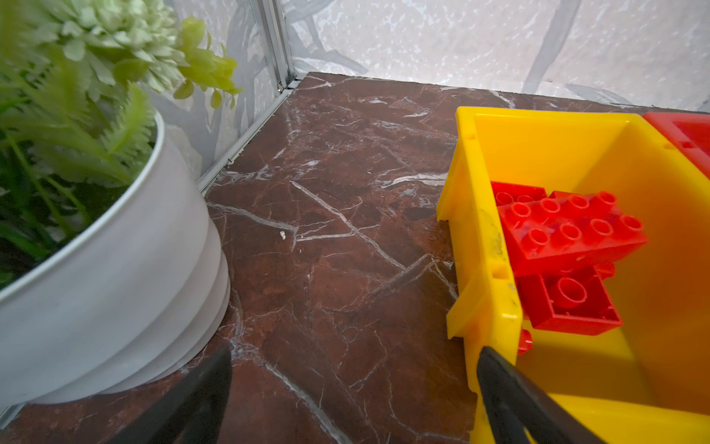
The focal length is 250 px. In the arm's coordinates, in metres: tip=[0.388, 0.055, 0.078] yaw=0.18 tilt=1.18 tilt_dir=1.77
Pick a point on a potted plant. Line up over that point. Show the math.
Potted plant: pixel (114, 279)
Going straight down, the gripper lands at: (356, 396)
Error right in the picture ~ -0.079 m
Error up in the picture ~ 0.018 m
Picture right, in the arm's axes = (cos(yaw), sin(yaw)) = (cos(0.18), sin(0.18)) = (0.984, 0.179)
Picture up, in the arm's axes = (-sin(yaw), cos(yaw)) = (-0.179, 0.984)
Move = error right * picture right + error up * picture up = -0.079 * (0.984, 0.179) + 0.018 * (-0.179, 0.984) = (-0.081, 0.004) m
New position = tip + move = (0.388, 0.055) + (-0.081, 0.004) = (0.307, 0.059) m
Distance to move = sqrt((-0.081)**2 + 0.004**2) = 0.081 m
Lined up before the move (within 0.02 m)? 0.081 >= 0.02, so no
